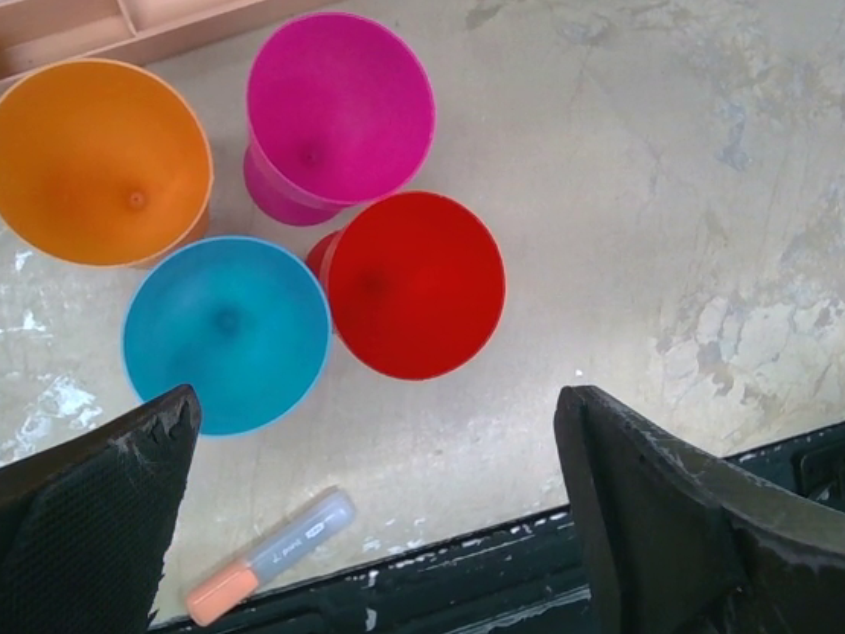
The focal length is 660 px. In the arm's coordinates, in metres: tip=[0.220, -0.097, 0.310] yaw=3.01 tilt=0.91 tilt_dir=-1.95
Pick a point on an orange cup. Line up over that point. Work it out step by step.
Orange cup: at (95, 147)
Spot straight below the gripper: (307, 358)
Offset right in the picture ≈ -0.096 m
Offset up in the picture ≈ 0.100 m
Picture right, in the arm's axes = (cos(yaw), sin(yaw)) = (cos(3.01), sin(3.01)) = (-0.991, 0.131)
Picture up, in the arm's axes = (-sin(yaw), cos(yaw)) = (-0.131, -0.991)
Move = offset right × picture right + offset up × picture up = -0.096 × (-0.991, 0.131) + 0.100 × (-0.131, -0.991) = (0.082, -0.112) m
New position = tip + move = (0.220, -0.097) + (0.082, -0.112) = (0.302, -0.209) m
Distance to move = √(0.082² + (-0.112)²) = 0.139 m
Lined up already (within 0.02 m)? 0.139 ≥ 0.02, so no
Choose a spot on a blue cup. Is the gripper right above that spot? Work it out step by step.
Blue cup: at (229, 314)
Spot straight below the gripper: (307, 358)
Offset right in the picture ≈ -0.032 m
Offset up in the picture ≈ 0.019 m
Picture right, in the arm's axes = (cos(yaw), sin(yaw)) = (cos(3.01), sin(3.01)) = (-0.991, 0.131)
Picture up, in the arm's axes = (-sin(yaw), cos(yaw)) = (-0.131, -0.991)
Move = offset right × picture right + offset up × picture up = -0.032 × (-0.991, 0.131) + 0.019 × (-0.131, -0.991) = (0.029, -0.023) m
New position = tip + move = (0.220, -0.097) + (0.029, -0.023) = (0.249, -0.120) m
Distance to move = √(0.029² + (-0.023)²) = 0.037 m
Lined up (within 0.02 m)? 0.037 ≥ 0.02, so no
